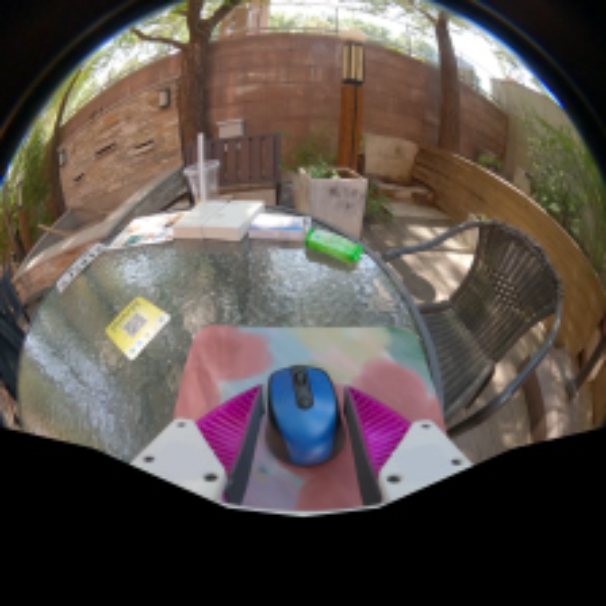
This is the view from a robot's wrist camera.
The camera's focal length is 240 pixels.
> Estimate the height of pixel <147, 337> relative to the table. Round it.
about 0 inches
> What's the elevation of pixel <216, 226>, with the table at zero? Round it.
about 1 inch
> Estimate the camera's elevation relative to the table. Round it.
about 8 inches
